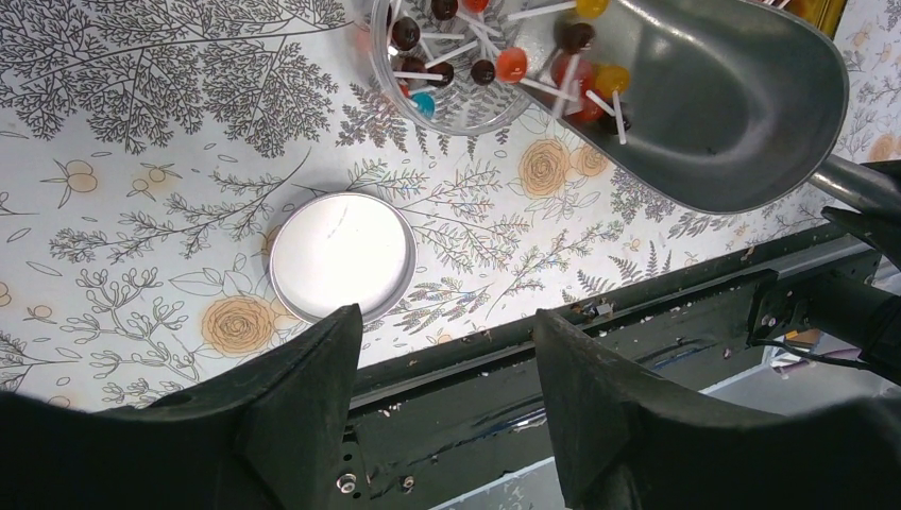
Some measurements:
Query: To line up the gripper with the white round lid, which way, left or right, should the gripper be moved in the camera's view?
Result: left
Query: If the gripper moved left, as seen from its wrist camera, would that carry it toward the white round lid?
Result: yes
